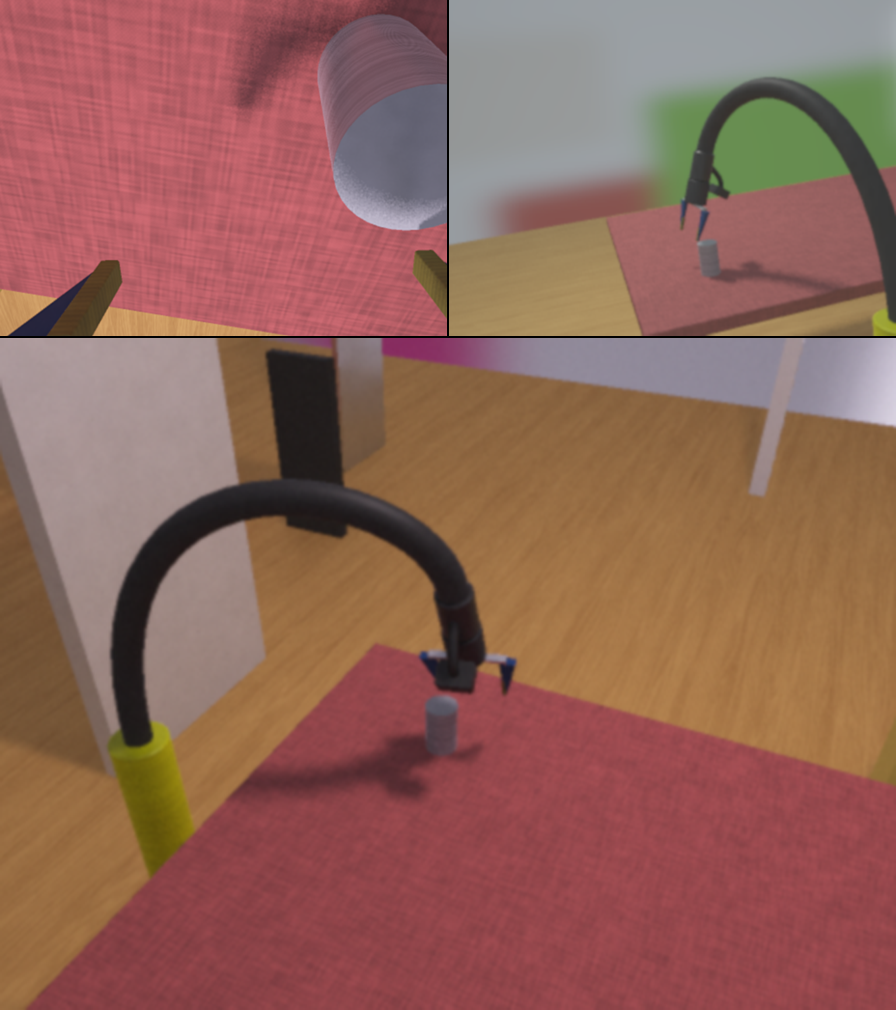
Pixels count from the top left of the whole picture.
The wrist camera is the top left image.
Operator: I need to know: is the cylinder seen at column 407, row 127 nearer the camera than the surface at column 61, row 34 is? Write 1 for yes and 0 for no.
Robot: 1
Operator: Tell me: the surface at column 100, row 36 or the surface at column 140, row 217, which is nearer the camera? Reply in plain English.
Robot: The surface at column 100, row 36, by the look of it.
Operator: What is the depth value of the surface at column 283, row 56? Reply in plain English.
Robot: Close to 176 mm.
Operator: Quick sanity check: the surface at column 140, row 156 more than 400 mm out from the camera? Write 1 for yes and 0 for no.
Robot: 0
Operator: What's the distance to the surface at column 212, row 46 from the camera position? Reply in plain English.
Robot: Around 178 mm.
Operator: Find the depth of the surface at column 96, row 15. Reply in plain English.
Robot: Maybe 178 mm.
